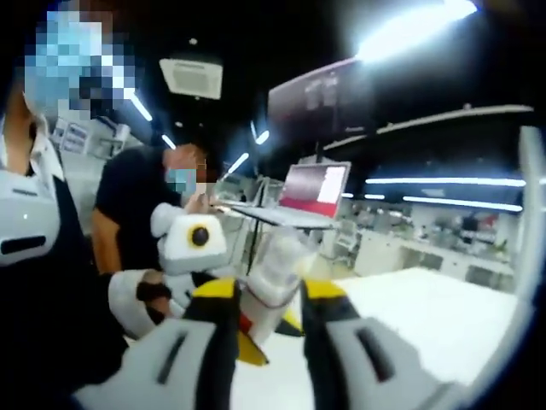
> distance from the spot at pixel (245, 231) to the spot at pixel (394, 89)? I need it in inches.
About 107.9 in apart.
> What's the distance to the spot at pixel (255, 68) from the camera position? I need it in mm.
Close to 2004 mm.
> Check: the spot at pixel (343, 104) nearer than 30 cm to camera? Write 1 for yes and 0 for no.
0
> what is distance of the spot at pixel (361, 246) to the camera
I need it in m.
Looks like 2.700 m.
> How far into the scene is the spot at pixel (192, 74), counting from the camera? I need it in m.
I'd say 1.954 m.
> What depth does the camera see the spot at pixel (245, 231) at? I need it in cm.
Looks like 184.8 cm.
